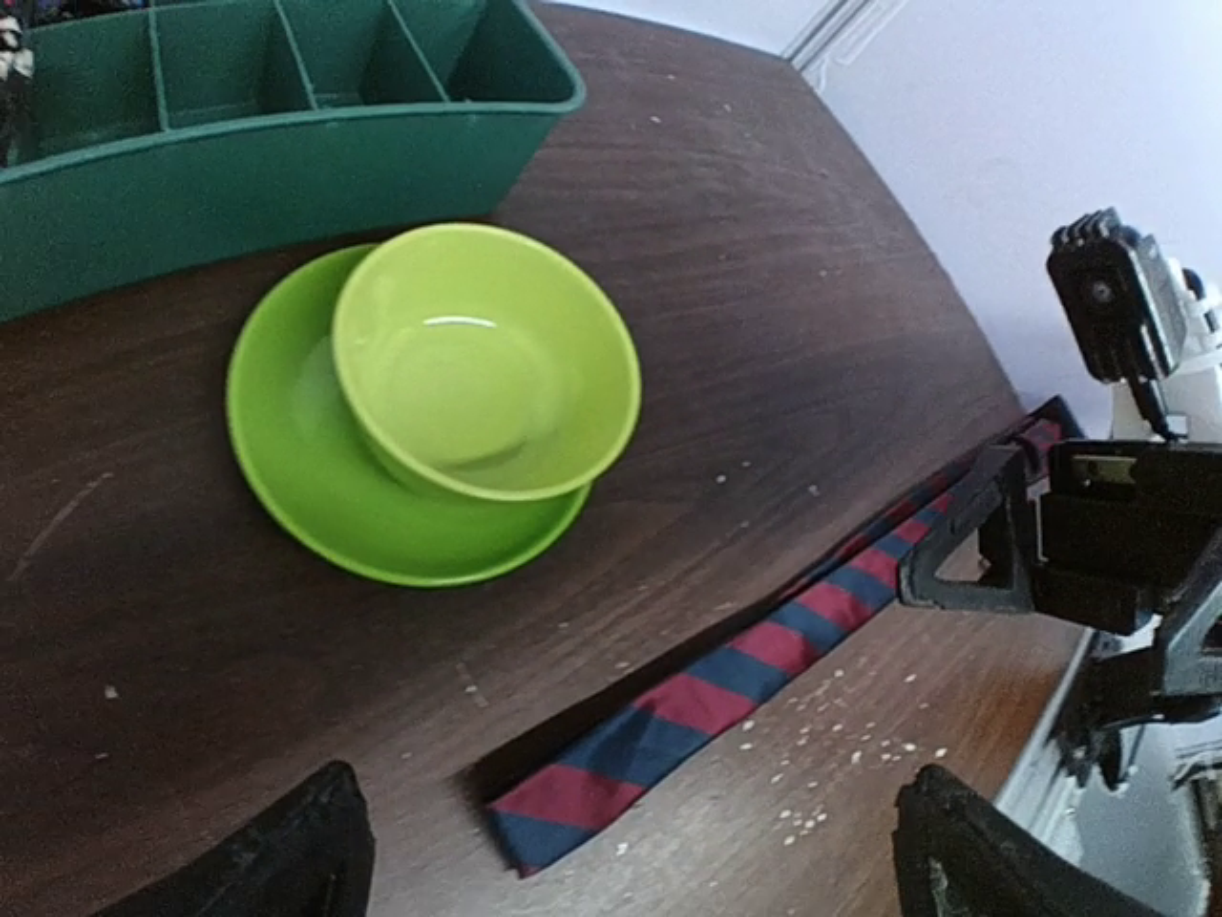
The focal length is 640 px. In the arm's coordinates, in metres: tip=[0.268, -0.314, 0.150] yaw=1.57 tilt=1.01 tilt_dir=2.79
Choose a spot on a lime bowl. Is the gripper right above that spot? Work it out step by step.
Lime bowl: at (489, 371)
Going straight down, the gripper lands at: (437, 792)
Offset right in the image ~ -0.004 m
Offset up in the image ~ 0.163 m
Image right, in the arm's axes = (cos(yaw), sin(yaw)) = (cos(1.57), sin(1.57)) = (0.001, 1.000)
Image up, in the arm's axes = (-sin(yaw), cos(yaw)) = (-1.000, 0.001)
Move = offset right * image right + offset up * image up = -0.004 * (0.001, 1.000) + 0.163 * (-1.000, 0.001) = (-0.163, -0.004) m
New position = tip + move = (0.268, -0.314) + (-0.163, -0.004) = (0.105, -0.318) m
Length of the move = sqrt((-0.163)**2 + (-0.004)**2) = 0.163 m
Lined up (within 0.02 m)? 0.163 >= 0.02, so no
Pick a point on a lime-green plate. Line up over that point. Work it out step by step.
Lime-green plate: at (308, 463)
Going straight down, the gripper lands at: (437, 792)
Offset right in the image ~ -0.065 m
Offset up in the image ~ 0.107 m
Image right, in the arm's axes = (cos(yaw), sin(yaw)) = (cos(1.57), sin(1.57)) = (0.001, 1.000)
Image up, in the arm's axes = (-sin(yaw), cos(yaw)) = (-1.000, 0.001)
Move = offset right * image right + offset up * image up = -0.065 * (0.001, 1.000) + 0.107 * (-1.000, 0.001) = (-0.107, -0.065) m
New position = tip + move = (0.268, -0.314) + (-0.107, -0.065) = (0.161, -0.379) m
Length of the move = sqrt((-0.107)**2 + (-0.065)**2) = 0.125 m
Lined up before moving (within 0.02 m)? 0.125 >= 0.02, so no
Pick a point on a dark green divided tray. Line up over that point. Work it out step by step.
Dark green divided tray: at (201, 132)
Going straight down, the gripper lands at: (437, 792)
Offset right in the image ~ -0.134 m
Offset up in the image ~ 0.172 m
Image right, in the arm's axes = (cos(yaw), sin(yaw)) = (cos(1.57), sin(1.57)) = (0.001, 1.000)
Image up, in the arm's axes = (-sin(yaw), cos(yaw)) = (-1.000, 0.001)
Move = offset right * image right + offset up * image up = -0.134 * (0.001, 1.000) + 0.172 * (-1.000, 0.001) = (-0.172, -0.134) m
New position = tip + move = (0.268, -0.314) + (-0.172, -0.134) = (0.096, -0.448) m
Length of the move = sqrt((-0.172)**2 + (-0.134)**2) = 0.218 m
Lined up before moving (within 0.02 m)? 0.218 >= 0.02, so no
